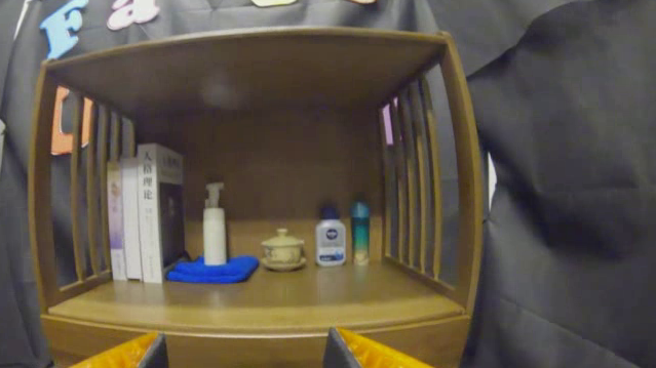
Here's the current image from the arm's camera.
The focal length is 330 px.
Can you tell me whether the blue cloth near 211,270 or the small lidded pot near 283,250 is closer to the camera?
the blue cloth
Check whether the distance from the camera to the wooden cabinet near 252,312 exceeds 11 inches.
yes
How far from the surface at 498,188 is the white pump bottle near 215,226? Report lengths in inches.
about 33.4 inches
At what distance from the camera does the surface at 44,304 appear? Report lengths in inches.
about 10.4 inches
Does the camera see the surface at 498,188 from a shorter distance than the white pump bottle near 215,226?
no
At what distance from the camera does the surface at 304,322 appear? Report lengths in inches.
about 13.5 inches
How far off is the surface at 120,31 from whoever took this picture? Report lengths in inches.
about 36.5 inches
